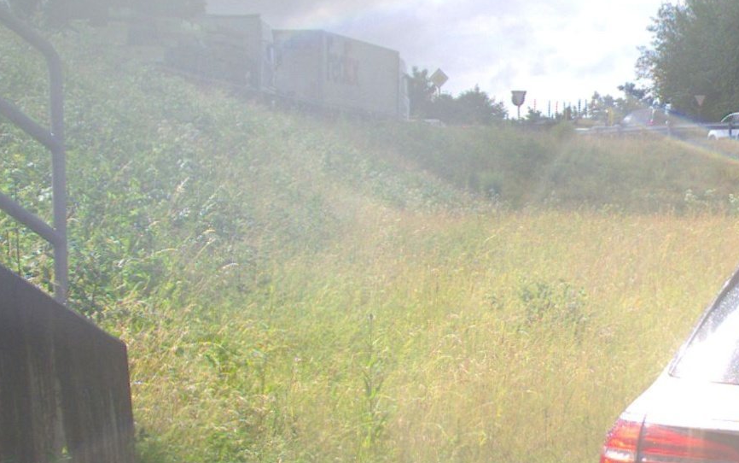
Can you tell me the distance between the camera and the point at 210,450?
46.3ft

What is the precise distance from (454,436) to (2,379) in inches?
216

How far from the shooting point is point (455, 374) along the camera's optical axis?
1867 cm

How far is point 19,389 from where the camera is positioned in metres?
12.3

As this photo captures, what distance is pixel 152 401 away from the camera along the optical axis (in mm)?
13268

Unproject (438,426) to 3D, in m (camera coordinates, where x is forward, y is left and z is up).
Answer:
(17.16, -0.40, -1.14)

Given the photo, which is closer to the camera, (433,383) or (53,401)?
(53,401)

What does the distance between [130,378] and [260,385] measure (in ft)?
11.7

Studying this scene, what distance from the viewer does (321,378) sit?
1717 cm

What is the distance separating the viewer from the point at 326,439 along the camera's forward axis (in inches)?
594

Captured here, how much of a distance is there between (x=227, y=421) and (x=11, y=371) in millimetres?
2406

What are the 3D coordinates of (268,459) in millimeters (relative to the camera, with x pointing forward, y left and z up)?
(13824, 475, -1064)

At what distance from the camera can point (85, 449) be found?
12606 millimetres

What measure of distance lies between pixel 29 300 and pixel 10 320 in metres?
0.12

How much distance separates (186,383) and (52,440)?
2057 mm

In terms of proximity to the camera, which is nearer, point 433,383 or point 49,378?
point 49,378

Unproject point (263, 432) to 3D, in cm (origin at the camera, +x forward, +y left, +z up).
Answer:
(1473, 53, -100)

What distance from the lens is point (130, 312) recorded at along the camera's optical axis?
43.8ft

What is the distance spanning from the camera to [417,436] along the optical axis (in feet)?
57.8

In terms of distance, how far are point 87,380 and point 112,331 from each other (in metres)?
0.30
